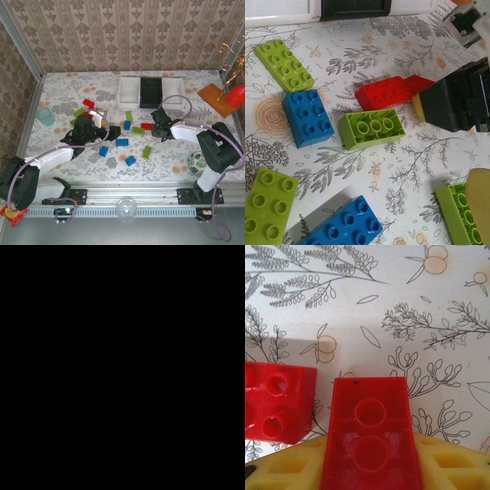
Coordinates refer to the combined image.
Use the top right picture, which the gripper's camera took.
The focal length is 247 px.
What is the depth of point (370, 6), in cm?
33.3
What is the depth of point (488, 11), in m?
0.226
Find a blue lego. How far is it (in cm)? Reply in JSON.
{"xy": [343, 226], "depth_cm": 18.6}
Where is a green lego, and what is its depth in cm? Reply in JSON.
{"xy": [264, 206], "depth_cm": 17.0}
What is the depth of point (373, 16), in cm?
34.8
